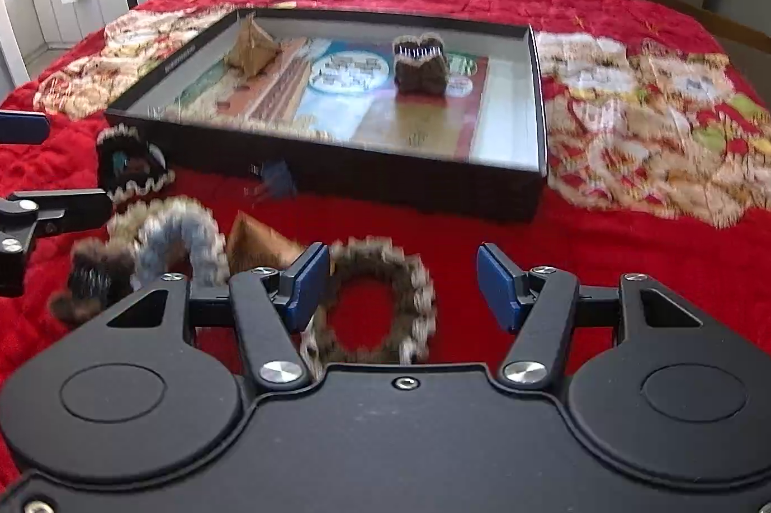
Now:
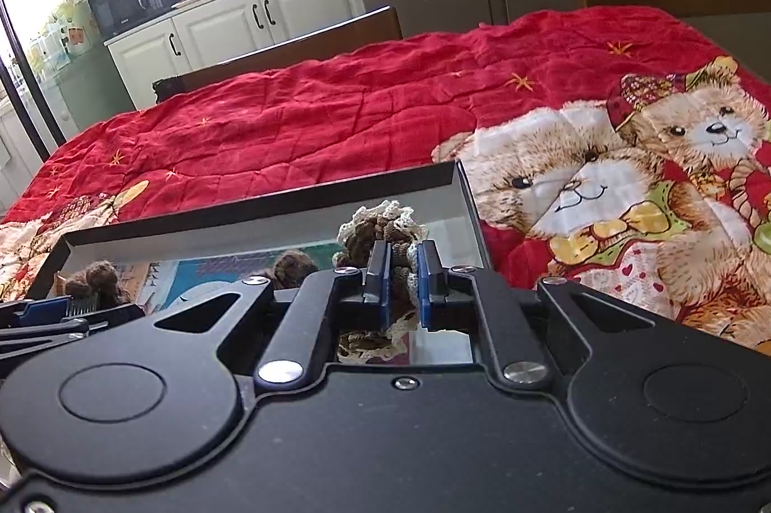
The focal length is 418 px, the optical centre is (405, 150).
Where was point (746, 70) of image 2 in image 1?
[736, 69]
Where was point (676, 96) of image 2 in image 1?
[676, 60]
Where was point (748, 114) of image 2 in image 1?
[721, 86]
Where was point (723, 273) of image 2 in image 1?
[665, 134]
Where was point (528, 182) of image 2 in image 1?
[565, 62]
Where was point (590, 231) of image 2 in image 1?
[593, 90]
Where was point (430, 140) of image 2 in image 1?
hidden
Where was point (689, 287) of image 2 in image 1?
[641, 129]
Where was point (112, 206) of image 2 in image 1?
hidden
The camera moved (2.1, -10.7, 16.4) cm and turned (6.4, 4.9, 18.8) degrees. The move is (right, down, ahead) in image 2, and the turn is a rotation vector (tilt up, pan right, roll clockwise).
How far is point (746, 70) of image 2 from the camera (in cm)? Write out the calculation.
Same point in image 1: (736, 69)
Lens distortion: too large to triangulate
Estimated depth ≈ 27.8 cm
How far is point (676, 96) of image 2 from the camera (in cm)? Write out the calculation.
Same point in image 1: (676, 60)
Lens distortion: too large to triangulate
Estimated depth ≈ 28.5 cm
